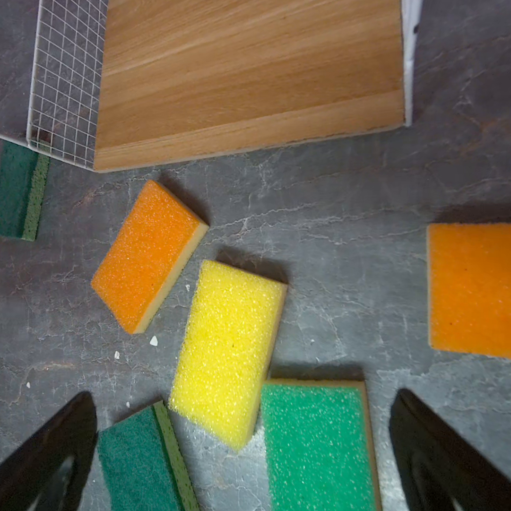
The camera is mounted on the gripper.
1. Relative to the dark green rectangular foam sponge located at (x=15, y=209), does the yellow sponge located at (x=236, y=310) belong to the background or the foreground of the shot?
the foreground
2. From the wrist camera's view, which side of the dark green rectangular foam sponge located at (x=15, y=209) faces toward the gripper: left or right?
right
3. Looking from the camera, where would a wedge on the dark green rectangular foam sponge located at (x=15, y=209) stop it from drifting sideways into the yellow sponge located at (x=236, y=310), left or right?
right
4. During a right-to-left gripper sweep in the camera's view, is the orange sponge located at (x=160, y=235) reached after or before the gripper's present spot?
after
